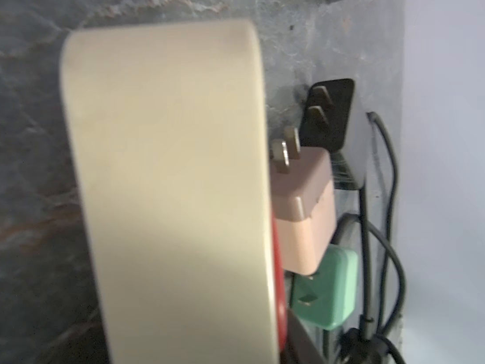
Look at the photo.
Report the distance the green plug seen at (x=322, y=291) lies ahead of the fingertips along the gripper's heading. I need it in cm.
5.3
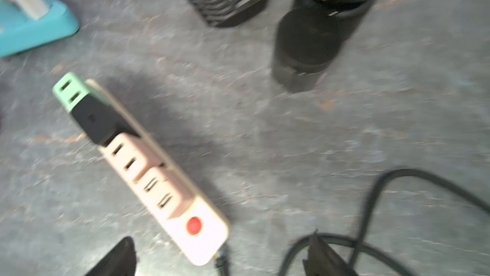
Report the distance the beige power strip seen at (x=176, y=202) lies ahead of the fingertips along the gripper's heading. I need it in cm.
7.3
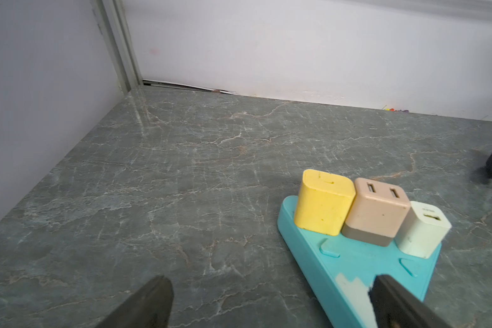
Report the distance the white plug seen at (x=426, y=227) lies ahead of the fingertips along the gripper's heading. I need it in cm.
6.4
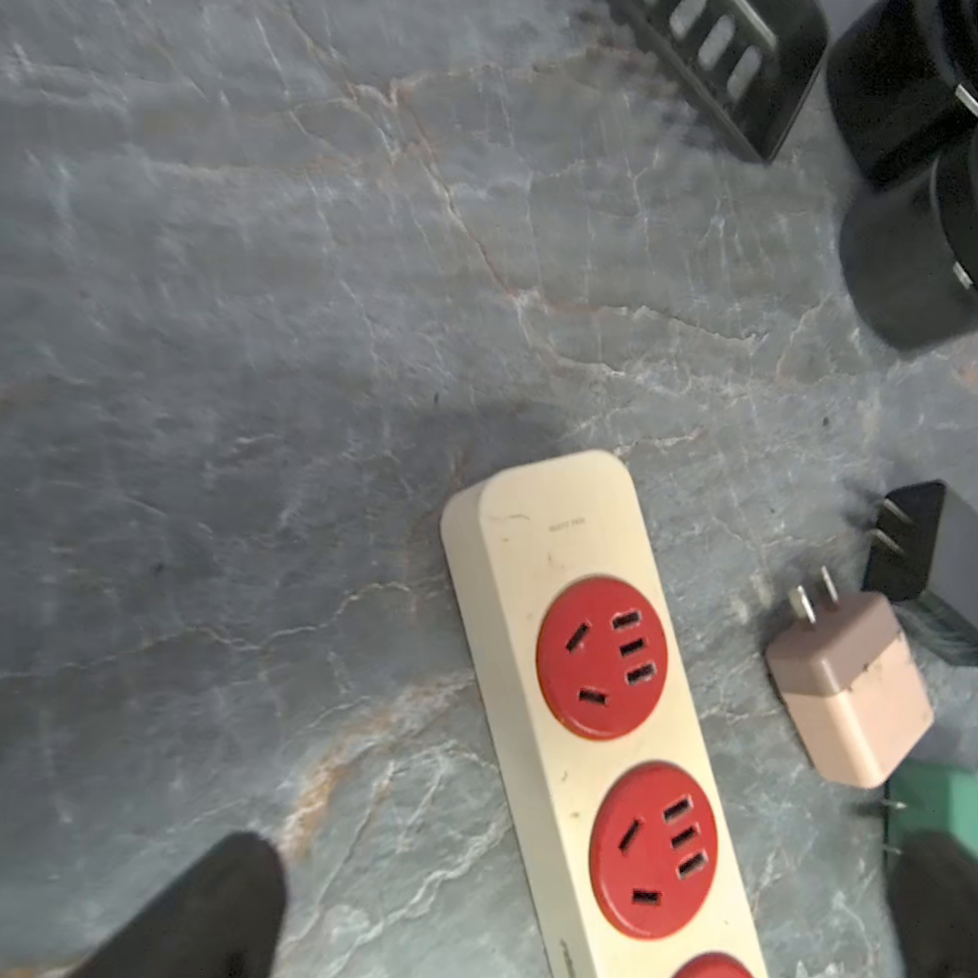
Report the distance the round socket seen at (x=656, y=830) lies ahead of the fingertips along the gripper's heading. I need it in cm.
4.7
